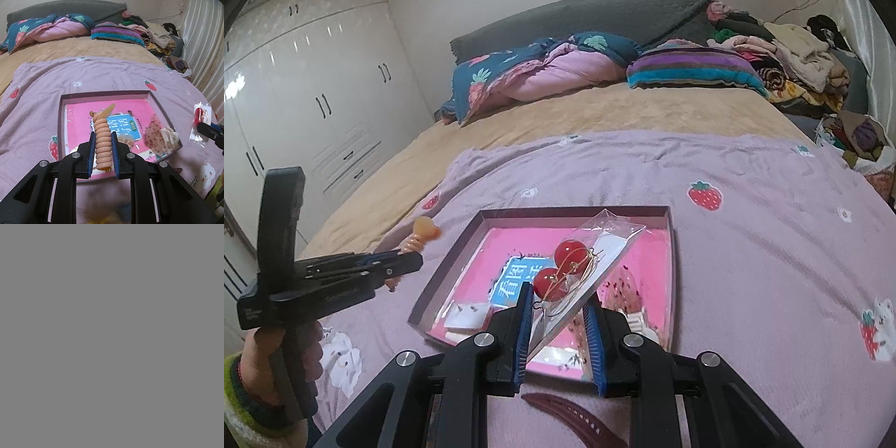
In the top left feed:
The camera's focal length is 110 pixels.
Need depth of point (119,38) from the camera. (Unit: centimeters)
90.6

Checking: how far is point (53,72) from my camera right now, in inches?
15.0

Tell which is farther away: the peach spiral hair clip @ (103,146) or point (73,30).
point (73,30)

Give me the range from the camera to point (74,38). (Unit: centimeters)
84.9

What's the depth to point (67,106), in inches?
11.6

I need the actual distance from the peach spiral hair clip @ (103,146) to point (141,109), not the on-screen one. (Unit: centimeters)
26.7

